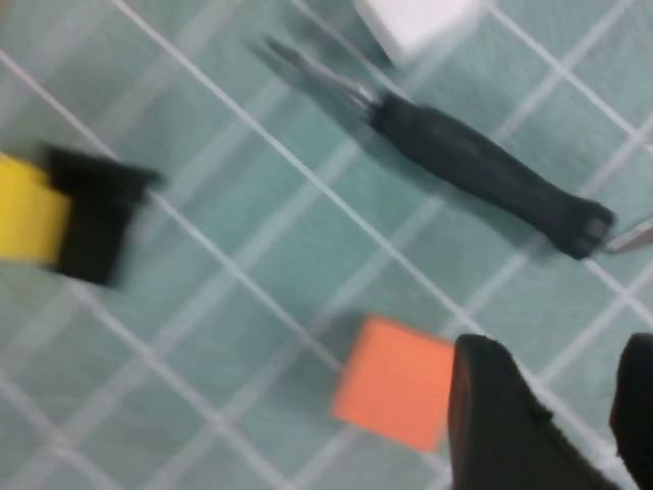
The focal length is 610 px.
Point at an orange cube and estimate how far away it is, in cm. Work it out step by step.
Pixel: (394, 384)
Endpoints: (381, 435), (419, 332)
Size in pixels = √((419 − 381)² + (435 − 332)²) = 110 px
Actual size ≈ 4.1 cm
Depth = focal length × actual size ÷ size in pixels = 610 × 4.1 ÷ 110 = 22.7 cm
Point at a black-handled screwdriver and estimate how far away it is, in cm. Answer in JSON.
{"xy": [490, 178], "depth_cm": 23.6}
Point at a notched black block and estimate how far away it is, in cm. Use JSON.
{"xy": [97, 215], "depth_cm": 26.0}
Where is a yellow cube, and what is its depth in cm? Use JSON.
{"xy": [24, 219], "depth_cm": 24.9}
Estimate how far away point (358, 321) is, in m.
0.265
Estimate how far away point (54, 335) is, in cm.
28.0
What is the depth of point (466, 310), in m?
0.260
